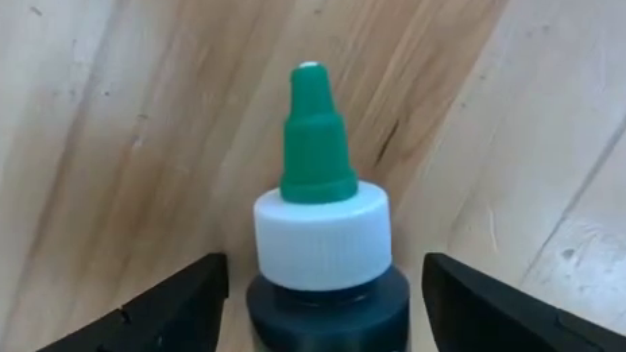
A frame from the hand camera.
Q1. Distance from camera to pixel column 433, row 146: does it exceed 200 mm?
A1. no

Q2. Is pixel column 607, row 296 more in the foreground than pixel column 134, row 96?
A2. no

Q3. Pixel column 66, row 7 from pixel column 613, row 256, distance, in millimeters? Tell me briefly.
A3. About 145 mm.

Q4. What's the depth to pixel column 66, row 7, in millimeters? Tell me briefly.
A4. I'd say 82 mm.

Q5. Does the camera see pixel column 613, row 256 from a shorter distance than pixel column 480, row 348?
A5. no

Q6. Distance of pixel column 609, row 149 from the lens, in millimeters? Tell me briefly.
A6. About 113 mm from the camera.

